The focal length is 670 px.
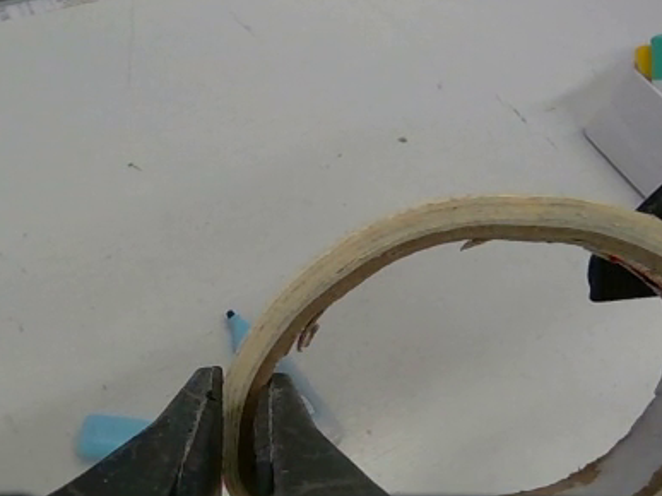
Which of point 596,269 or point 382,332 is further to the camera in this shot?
point 382,332

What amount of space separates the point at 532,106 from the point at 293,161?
8.75 inches

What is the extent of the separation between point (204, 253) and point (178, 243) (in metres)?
0.02

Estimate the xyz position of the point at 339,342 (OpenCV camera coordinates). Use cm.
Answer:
(0.5, 6.0, 42.5)

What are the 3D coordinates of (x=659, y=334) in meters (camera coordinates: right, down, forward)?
(0.229, 0.061, 0.487)

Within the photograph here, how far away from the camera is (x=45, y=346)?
37.9cm

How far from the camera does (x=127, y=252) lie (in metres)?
0.43

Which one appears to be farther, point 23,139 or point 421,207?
point 23,139

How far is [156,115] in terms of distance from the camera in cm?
49.5

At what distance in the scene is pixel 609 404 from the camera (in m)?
0.45

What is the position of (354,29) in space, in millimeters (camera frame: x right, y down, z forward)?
(19, -185, 596)

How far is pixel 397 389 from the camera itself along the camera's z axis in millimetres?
417

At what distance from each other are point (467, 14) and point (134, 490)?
2.063 ft

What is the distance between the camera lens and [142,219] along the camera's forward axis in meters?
0.44

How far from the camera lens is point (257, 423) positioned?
0.12 metres

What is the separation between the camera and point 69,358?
378mm

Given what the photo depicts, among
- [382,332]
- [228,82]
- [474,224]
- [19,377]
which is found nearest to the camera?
[474,224]

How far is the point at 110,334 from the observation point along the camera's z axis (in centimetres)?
39.3

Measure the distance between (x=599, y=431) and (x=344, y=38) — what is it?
0.37 meters

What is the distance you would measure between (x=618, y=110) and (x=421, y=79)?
153 mm

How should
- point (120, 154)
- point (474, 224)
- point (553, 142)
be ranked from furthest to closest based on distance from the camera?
1. point (553, 142)
2. point (120, 154)
3. point (474, 224)

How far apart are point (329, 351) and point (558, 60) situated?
372mm

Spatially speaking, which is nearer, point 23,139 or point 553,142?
point 23,139
